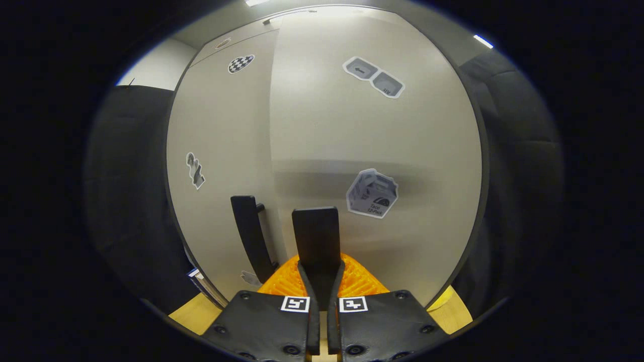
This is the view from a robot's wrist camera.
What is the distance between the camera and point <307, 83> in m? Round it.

0.12 m

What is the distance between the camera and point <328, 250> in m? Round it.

0.10 m

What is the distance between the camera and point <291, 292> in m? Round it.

0.07 m

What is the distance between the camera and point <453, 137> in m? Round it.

0.11 m

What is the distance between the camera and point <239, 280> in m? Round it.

0.28 m

